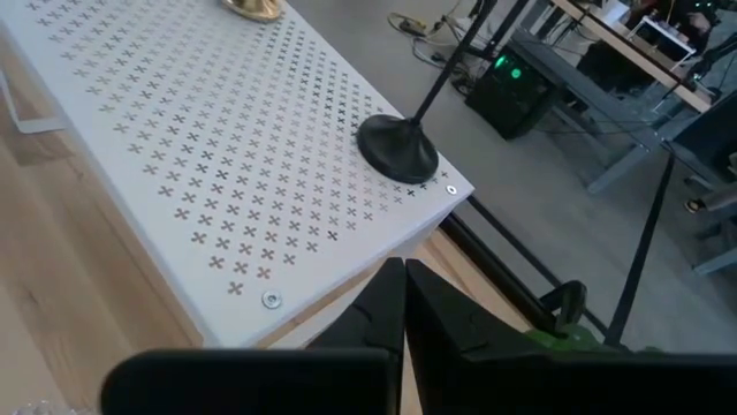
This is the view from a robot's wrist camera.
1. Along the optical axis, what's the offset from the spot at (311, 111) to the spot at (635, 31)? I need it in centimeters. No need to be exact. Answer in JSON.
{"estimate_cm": 232}
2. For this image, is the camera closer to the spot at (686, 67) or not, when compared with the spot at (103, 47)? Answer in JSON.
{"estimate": false}
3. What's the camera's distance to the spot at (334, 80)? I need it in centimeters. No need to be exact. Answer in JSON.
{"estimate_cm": 33}
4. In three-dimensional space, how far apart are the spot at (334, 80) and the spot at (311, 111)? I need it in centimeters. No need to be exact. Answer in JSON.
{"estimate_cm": 6}
